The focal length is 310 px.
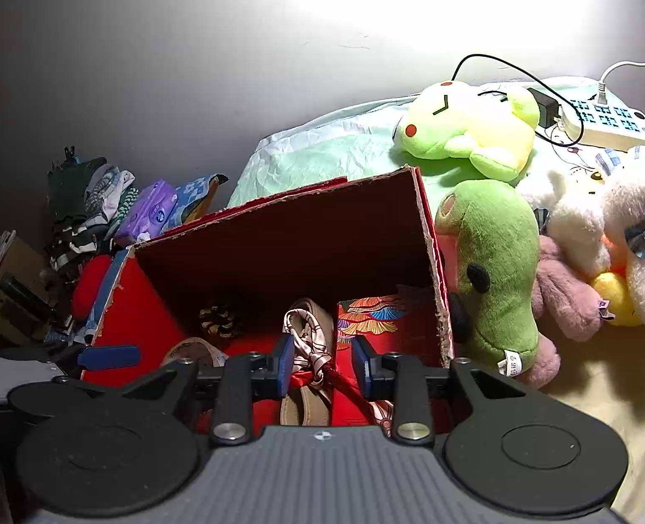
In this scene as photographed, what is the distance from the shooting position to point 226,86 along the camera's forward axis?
0.573 m

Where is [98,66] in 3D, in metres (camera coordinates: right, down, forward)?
(-0.553, -0.482, 0.506)

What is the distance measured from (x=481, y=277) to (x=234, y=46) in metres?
0.620

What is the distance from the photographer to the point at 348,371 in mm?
225

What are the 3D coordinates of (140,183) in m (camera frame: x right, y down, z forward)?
(-0.552, -0.239, 0.812)

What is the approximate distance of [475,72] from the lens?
472 mm

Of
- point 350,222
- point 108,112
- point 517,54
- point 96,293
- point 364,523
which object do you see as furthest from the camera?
point 108,112

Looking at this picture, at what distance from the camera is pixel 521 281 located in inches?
6.42

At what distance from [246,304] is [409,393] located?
308 millimetres

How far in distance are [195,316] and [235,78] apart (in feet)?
1.602

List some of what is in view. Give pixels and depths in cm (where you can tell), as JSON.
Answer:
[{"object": "patterned scarf", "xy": [306, 340], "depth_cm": 24.9}, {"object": "beige cable", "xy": [305, 405]}]

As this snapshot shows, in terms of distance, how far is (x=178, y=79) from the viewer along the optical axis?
1.832 feet

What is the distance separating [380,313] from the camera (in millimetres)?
247

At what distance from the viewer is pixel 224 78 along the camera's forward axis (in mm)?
559

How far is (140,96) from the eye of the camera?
58.7 centimetres

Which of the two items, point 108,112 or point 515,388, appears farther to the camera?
point 108,112

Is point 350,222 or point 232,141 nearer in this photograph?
point 350,222

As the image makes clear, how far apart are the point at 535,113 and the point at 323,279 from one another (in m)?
0.332
